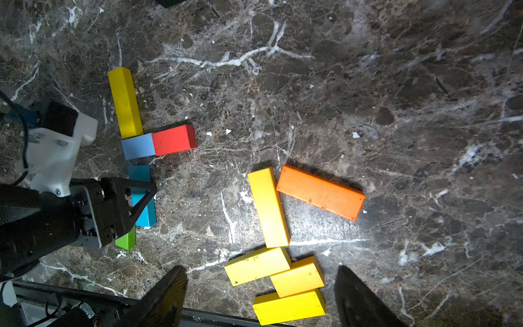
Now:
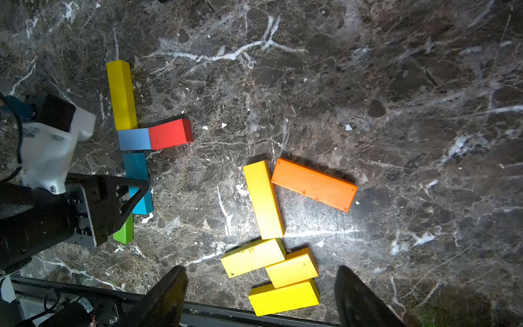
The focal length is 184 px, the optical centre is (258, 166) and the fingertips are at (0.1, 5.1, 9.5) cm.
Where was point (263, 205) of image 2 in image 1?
[268, 213]
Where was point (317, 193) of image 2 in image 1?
[323, 202]
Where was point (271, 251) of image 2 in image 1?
[276, 260]
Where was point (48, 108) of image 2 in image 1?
[52, 113]
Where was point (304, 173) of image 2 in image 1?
[310, 181]
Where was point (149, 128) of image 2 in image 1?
[152, 134]
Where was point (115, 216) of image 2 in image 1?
[124, 218]
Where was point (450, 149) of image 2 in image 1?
[461, 158]
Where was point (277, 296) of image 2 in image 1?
[281, 305]
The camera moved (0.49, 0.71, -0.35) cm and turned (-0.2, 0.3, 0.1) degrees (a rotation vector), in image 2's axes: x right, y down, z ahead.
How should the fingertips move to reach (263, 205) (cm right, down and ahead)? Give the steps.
In image 1: (268, 213)
Lens distortion: small
Corrected for the turn = (268, 213) rotated by (0.2, -0.3, -0.1) degrees = (267, 212)
Parallax in y = 212 - 205 = 7 px, too small to triangulate
Estimated depth ~ 22.2 cm
Right of the camera ~ 0.6 cm
Down from the camera ~ 4.4 cm
Offset = (right, down, depth) - fingertips = (0.6, 4.4, 22.2) - (0.1, 5.1, 9.5) = (0.5, -0.7, 12.7) cm
If I closed now, would that point be between the fingertips? no
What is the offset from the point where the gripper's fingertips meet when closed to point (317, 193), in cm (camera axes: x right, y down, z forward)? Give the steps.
In image 1: (323, 202)
Lens distortion: small
Corrected for the turn = (323, 202) rotated by (0.2, -0.3, -0.1) degrees = (322, 201)
Parallax in y = 201 - 193 = 8 px, too small to triangulate
Estimated depth ~ 20.1 cm
Right of the camera ~ 6.4 cm
Down from the camera ~ 2.8 cm
Offset = (right, down, depth) - fingertips = (6.4, 2.8, 20.1) - (0.1, 5.1, 9.5) = (6.3, -2.3, 10.6) cm
If I closed now, would that point be between the fingertips? no
